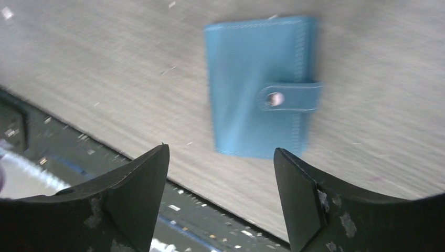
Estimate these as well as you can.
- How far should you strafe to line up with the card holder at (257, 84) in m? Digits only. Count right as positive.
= 0.03
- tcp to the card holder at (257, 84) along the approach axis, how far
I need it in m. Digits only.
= 0.05
